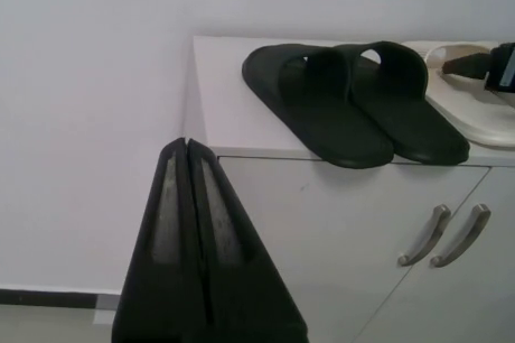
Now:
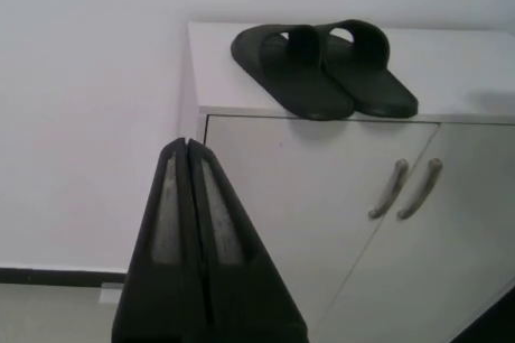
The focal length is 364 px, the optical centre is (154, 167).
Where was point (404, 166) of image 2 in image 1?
[445, 212]
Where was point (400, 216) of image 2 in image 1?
[434, 264]
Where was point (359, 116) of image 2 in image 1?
[399, 159]
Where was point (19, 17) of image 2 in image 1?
[5, 28]
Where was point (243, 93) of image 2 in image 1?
[258, 126]
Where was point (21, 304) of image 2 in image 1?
[11, 327]
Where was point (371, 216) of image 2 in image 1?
[400, 264]
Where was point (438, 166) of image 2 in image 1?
[484, 213]
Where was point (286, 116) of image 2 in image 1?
[309, 157]
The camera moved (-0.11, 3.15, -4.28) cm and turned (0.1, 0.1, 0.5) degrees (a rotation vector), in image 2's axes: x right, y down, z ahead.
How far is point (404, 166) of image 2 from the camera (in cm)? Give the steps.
Match in image 1: (445, 212)
Lens distortion: too large to triangulate
Estimated depth ≈ 29.3 cm
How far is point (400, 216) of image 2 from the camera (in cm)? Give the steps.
Match in image 1: (434, 264)
Lens distortion: too large to triangulate
Estimated depth ≈ 33.1 cm
